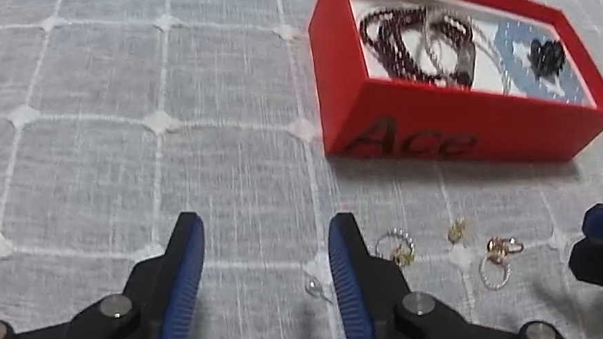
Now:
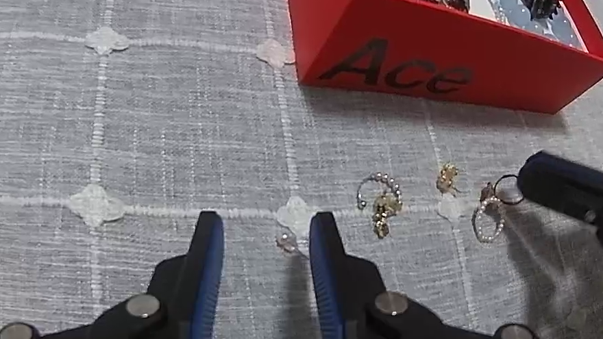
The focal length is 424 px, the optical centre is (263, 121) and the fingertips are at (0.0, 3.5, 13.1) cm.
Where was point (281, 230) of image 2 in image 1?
[309, 279]
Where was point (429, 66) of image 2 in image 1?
[438, 134]
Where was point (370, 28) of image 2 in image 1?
[379, 110]
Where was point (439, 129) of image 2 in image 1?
[451, 187]
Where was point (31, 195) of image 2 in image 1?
[102, 251]
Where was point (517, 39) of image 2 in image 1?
[518, 105]
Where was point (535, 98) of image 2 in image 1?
[544, 151]
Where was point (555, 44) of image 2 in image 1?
[556, 104]
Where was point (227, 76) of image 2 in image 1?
[263, 151]
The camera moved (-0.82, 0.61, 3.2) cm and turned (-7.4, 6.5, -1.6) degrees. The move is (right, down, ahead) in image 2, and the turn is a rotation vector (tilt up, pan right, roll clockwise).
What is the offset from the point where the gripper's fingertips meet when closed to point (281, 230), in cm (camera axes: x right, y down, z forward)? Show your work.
Match in image 1: (309, 279)
Lens distortion: too large to triangulate
Depth: about 14.5 cm
Right of the camera = (x - centre x) * depth / focal length = (281 - 263) * 14.5 / 424 = 0.6 cm
Down from the camera = (y - centre y) * depth / focal length = (230 - 121) * 14.5 / 424 = 3.7 cm
From the fingertips = (right, down, depth) - fingertips = (0.6, 3.7, 14.5) - (0.0, 3.5, 13.1) = (0.6, 0.2, 1.4) cm
Between the fingers? maybe
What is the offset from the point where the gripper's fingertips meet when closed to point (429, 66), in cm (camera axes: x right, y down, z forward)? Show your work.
Match in image 1: (438, 134)
Lens distortion: small
With the camera's turn undone = (438, 134) rotated by (7.4, -6.5, 1.6) degrees = (385, 84)
Disparity in x = 385 - 429 = -44 px
Pixels from centre = 385 - 263 = 122 px
Depth = (focal length * move right - pixels from centre * move ahead) / disparity = (424 * (-0.82) - 122 * 3.2) / (-44) = (-347.68 - 390.4) / (-44) = -738.08 / (-44) = 16.8 cm
Right of the camera: about 7.0 cm
Down from the camera: about -2.3 cm
From the fingertips = (right, down, depth) - fingertips = (7.0, -2.3, 16.8) - (0.0, 3.5, 13.1) = (7.0, -5.8, 3.7) cm
Between the fingers? no
